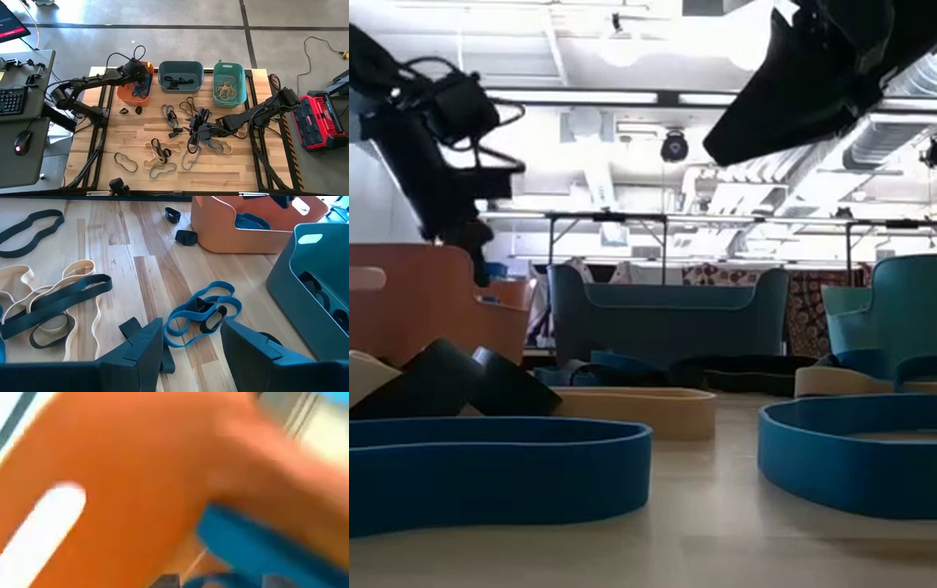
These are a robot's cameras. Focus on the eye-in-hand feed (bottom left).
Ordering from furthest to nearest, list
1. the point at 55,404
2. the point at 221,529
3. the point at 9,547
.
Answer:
the point at 221,529 > the point at 9,547 > the point at 55,404

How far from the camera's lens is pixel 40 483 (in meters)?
0.148

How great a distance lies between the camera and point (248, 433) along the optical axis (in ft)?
0.492

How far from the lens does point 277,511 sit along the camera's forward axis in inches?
7.73

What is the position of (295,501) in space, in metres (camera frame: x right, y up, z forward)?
(0.051, -0.005, 0.182)

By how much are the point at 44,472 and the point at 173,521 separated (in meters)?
0.071

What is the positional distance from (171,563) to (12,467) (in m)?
0.100

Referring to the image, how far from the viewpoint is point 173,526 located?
0.659ft

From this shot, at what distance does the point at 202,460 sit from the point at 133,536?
47 millimetres

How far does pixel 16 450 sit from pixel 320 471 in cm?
9.7

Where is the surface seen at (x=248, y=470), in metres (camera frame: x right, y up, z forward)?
(0.030, 0.008, 0.173)

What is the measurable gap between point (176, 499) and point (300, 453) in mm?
65

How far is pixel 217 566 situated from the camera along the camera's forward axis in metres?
0.201

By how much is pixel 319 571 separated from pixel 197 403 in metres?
0.089

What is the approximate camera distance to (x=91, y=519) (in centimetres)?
17.1

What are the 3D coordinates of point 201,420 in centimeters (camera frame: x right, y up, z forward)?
(1.0, 2.4, 15.2)

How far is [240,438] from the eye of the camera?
15.4 cm

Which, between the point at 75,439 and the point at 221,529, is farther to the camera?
the point at 221,529

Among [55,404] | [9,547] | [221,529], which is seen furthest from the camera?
[221,529]

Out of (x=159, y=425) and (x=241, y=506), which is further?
(x=241, y=506)

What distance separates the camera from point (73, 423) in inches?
5.60

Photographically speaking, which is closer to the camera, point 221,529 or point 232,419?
point 232,419

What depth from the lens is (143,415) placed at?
15.0cm
